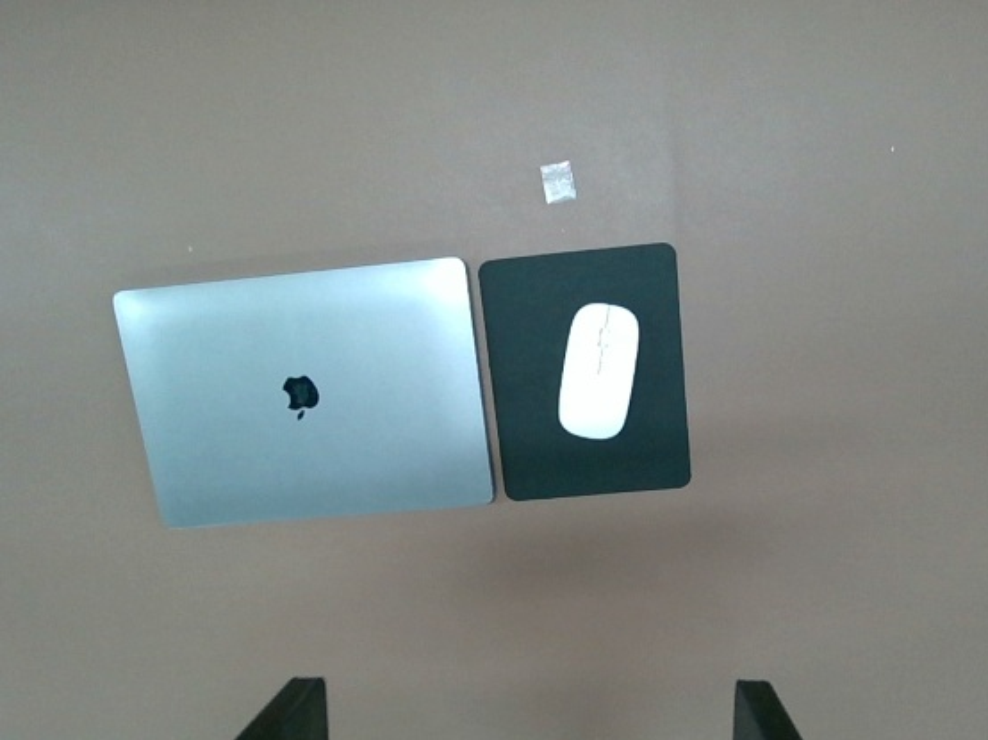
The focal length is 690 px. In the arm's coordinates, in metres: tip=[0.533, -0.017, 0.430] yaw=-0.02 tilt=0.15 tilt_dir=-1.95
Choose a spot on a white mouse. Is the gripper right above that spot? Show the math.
White mouse: at (600, 357)
Going straight down, the gripper lands at: (591, 390)
Error right in the picture ≈ 0.007 m
Error up in the picture ≈ 0.028 m
Picture right, in the arm's axes = (cos(yaw), sin(yaw)) = (cos(-0.02), sin(-0.02)) = (1.000, -0.020)
Picture up, in the arm's axes = (-sin(yaw), cos(yaw)) = (0.020, 1.000)
Move = error right × picture right + error up × picture up = 0.007 × (1.000, -0.020) + 0.028 × (0.020, 1.000) = (0.008, 0.028) m
Target = tip + move = (0.533, -0.017) + (0.008, 0.028) = (0.541, 0.011) m
Length of the move = √(0.008² + 0.028²) = 0.029 m
Lined up (within 0.02 m)? 0.029 ≥ 0.02, so no
